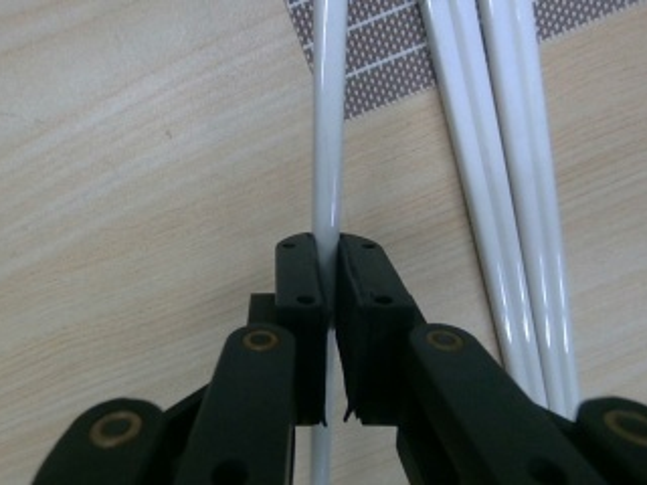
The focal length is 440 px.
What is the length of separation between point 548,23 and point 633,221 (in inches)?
2.79

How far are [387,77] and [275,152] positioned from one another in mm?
42

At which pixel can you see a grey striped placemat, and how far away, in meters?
(389, 61), 0.137 meters

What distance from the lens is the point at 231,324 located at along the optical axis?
0.147 metres

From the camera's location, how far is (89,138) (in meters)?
0.132

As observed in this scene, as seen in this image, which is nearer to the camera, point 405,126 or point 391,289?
point 391,289

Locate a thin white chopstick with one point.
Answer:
[328,142]

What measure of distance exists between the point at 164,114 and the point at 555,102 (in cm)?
12.3

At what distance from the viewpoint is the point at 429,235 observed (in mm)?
148

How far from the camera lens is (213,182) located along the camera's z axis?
0.453 feet

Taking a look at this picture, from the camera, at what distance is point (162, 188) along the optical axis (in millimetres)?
137

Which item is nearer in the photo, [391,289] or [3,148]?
[391,289]

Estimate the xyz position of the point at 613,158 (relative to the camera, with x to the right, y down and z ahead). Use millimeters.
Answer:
(94, -27, 149)

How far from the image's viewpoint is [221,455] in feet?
0.161

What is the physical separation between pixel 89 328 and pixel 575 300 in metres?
0.166

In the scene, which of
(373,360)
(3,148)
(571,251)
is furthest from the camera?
(571,251)

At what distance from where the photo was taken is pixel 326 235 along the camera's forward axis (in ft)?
0.326

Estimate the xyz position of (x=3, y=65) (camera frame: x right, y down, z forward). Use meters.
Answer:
(-0.098, -0.054, 0.126)

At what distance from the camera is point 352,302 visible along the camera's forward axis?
3.25 inches
